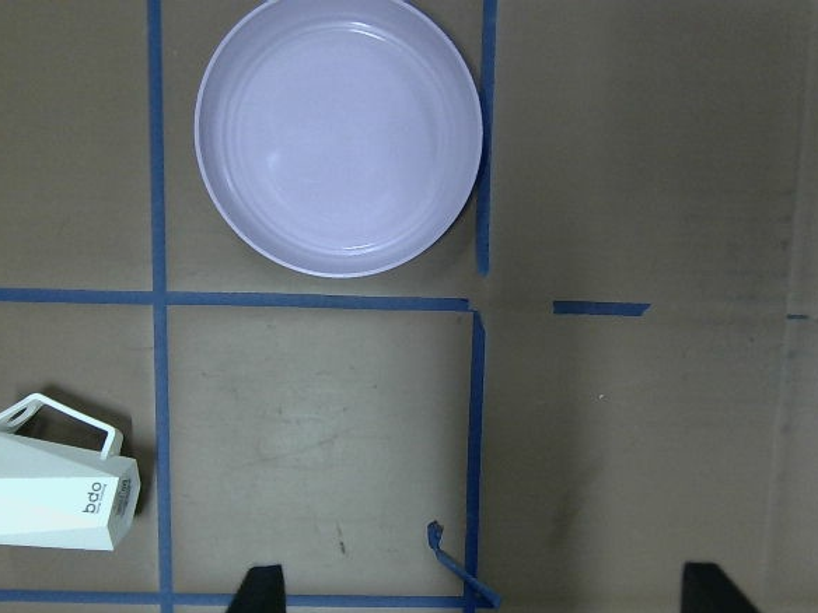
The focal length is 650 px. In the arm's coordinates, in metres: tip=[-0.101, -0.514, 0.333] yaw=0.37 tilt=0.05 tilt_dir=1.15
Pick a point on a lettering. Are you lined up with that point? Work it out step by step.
Lettering: at (90, 494)
Spot straight below the gripper: (440, 383)
Offset right in the picture: about -0.233 m
Offset up in the picture: about -0.059 m
Picture right, in the arm's axes = (cos(yaw), sin(yaw)) = (cos(0.37), sin(0.37)) = (0.932, 0.362)
Picture up, in the arm's axes = (-sin(yaw), cos(yaw)) = (-0.362, 0.932)
Move = offset right * picture right + offset up * picture up = -0.233 * (0.932, 0.362) + (-0.059) * (-0.362, 0.932) = (-0.196, -0.139) m
New position = tip + move = (-0.101, -0.514) + (-0.196, -0.139) = (-0.297, -0.653) m
Distance to move = sqrt((-0.196)^2 + (-0.139)^2) = 0.240 m
Lined up (within 0.02 m)? 0.240 >= 0.02, so no
